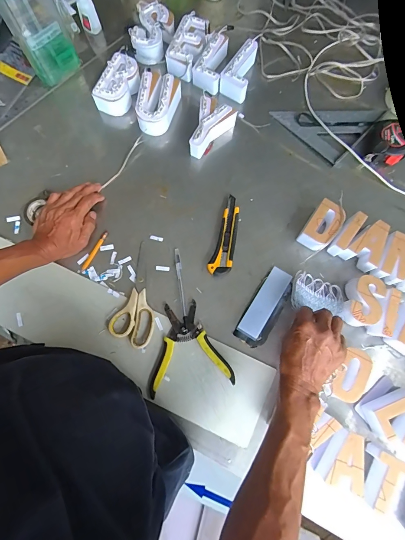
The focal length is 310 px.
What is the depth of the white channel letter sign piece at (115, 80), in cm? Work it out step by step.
Opposite edges: (133, 58), (103, 113)
Real span across the view ≈ 12.9 cm
Apparent span = √((133 − 103)² + (113 − 58)²) = 63 px
Depth = focal length × real span / apparent span = 310 × 12.9 / 63 = 63.5 cm
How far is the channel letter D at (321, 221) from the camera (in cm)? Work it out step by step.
Opposite edges: (337, 204), (308, 249)
Real span across the view ≈ 10.0 cm
Apparent span = √((337 − 308)² + (249 − 204)²) = 54 px
Depth = focal length × real span / apparent span = 310 × 10.0 / 54 = 57.4 cm
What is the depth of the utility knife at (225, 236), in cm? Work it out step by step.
Opposite edges: (235, 197), (212, 275)
Real span across the view ≈ 15.3 cm
Apparent span = √((235 − 212)² + (275 − 197)²) = 81 px
Depth = focal length × real span / apparent span = 310 × 15.3 / 81 = 58.6 cm
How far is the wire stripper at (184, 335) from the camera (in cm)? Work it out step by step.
Opposite edges: (193, 300), (152, 399)
Real span across the view ≈ 18.8 cm
Apparent span = √((193 − 152)² + (399 − 300)²) = 107 px
Depth = focal length × real span / apparent span = 310 × 18.8 / 107 = 54.5 cm
